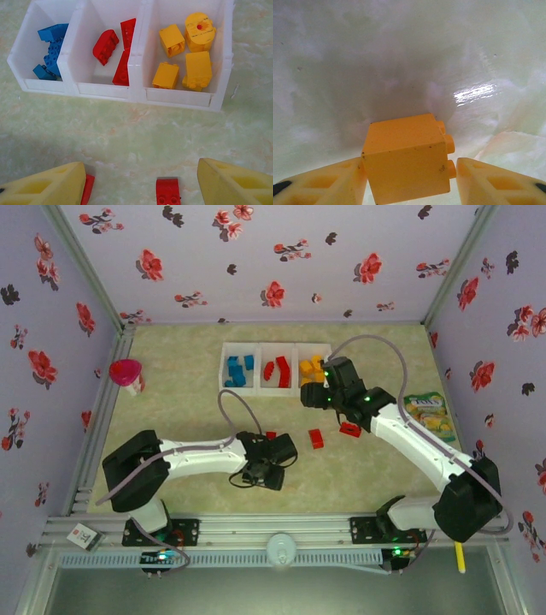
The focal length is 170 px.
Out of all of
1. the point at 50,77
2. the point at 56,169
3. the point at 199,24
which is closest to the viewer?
the point at 56,169

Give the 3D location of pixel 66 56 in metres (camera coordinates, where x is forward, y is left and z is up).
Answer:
(0.263, 0.113, 0.073)

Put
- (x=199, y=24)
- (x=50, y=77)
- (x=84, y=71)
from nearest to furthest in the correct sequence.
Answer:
(x=199, y=24) < (x=84, y=71) < (x=50, y=77)

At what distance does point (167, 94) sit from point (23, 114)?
310mm

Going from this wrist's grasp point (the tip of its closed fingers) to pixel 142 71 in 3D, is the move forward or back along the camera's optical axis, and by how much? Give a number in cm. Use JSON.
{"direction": "forward", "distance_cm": 13.9}

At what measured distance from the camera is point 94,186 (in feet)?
0.892

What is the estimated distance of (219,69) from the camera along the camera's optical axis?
8.22 inches

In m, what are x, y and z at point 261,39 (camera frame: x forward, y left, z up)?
(0.275, -0.207, 0.106)

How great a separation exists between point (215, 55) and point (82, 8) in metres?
0.236

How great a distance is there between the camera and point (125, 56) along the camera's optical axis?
0.300 meters

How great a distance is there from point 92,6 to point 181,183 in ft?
1.100

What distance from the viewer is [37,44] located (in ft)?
1.113

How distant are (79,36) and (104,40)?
0.047 meters

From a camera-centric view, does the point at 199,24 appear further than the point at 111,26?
No

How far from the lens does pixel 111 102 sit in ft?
1.014

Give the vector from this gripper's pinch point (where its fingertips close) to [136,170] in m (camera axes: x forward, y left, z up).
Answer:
(0.170, 0.004, -0.072)

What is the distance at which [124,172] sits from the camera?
268 millimetres

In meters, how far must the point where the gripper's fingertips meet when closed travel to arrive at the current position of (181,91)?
0.164

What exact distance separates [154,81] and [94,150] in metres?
0.157

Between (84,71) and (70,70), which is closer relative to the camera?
(70,70)

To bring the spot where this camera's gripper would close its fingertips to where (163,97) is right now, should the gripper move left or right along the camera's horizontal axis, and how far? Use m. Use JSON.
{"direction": "right", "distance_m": 0.037}

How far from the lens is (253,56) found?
0.270 m

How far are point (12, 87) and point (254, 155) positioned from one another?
492 mm

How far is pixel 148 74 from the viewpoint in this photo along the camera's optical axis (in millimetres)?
262

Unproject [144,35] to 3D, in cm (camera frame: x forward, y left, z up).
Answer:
(23.8, -1.0, 9.7)

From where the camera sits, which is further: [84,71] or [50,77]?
[50,77]

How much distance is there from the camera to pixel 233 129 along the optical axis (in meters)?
0.246
